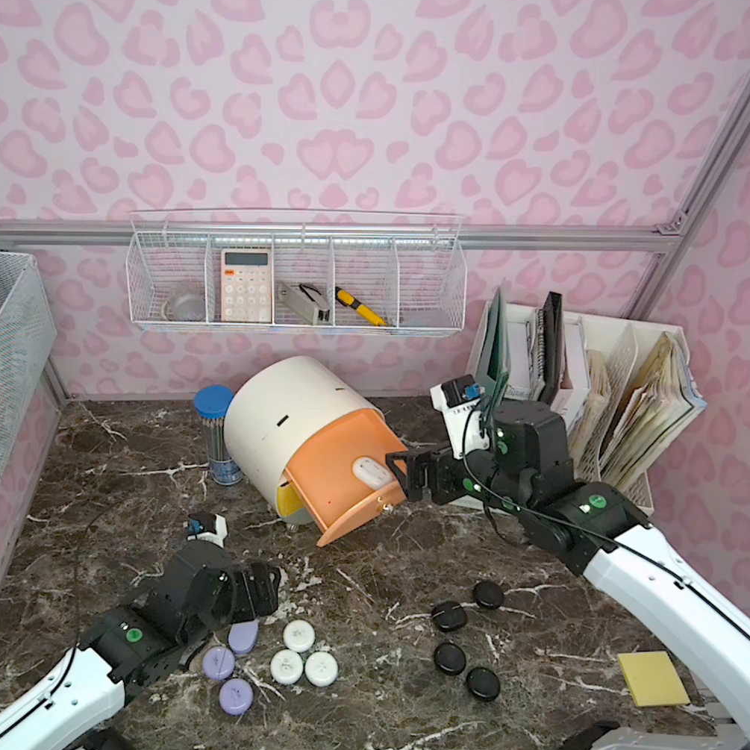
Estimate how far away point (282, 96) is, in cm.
83.3
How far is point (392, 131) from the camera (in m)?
0.869
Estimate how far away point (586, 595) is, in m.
0.930
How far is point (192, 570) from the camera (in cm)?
57.7
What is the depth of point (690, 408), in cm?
85.0
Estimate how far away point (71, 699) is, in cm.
49.8
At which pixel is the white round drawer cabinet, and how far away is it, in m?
(275, 406), 0.931 m
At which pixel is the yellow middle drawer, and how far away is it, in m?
(288, 501), 0.881 m
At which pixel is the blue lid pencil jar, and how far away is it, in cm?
(212, 401), 94.2 cm
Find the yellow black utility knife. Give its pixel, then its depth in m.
(347, 299), 1.004 m
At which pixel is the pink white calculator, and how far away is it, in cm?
(246, 292), 97.3 cm
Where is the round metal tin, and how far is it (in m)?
(183, 306), 0.959 m
